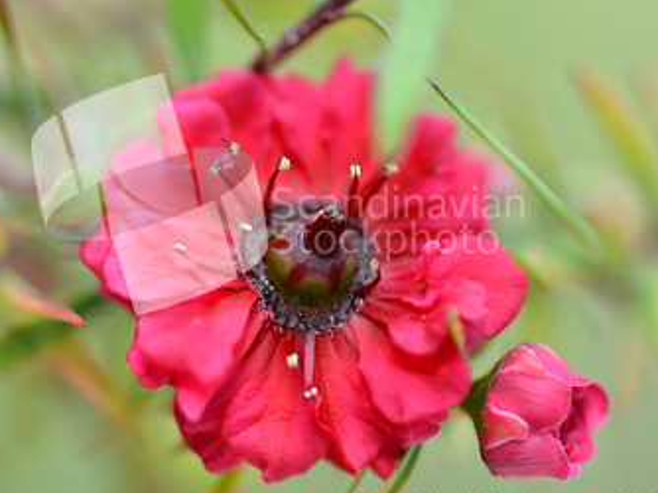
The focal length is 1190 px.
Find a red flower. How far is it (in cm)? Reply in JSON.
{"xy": [328, 286], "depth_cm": 5.6}
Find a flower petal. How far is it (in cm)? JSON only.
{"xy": [261, 417], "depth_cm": 5.0}
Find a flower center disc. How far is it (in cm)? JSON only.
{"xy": [314, 267], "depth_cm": 5.6}
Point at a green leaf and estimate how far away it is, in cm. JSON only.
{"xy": [416, 28], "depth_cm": 4.6}
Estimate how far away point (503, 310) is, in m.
0.049
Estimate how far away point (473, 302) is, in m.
0.048
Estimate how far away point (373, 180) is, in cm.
5.8
